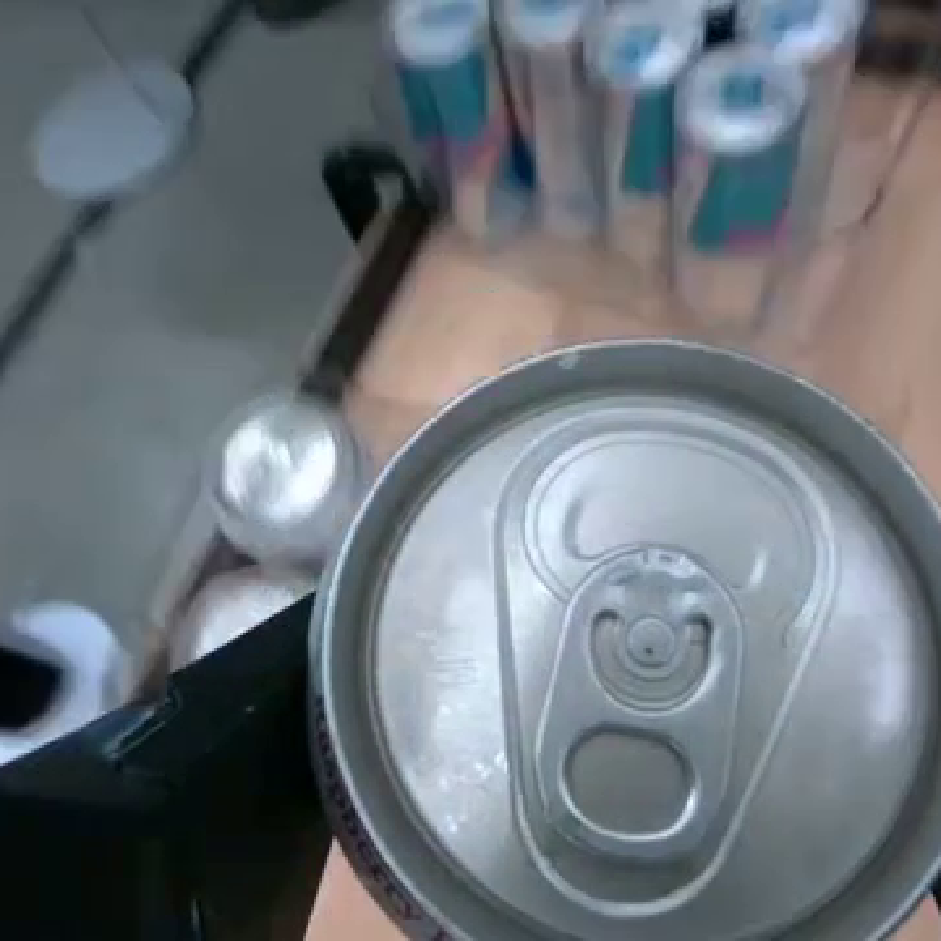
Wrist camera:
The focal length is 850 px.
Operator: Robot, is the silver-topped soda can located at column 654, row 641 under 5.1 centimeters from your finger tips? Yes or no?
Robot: Yes
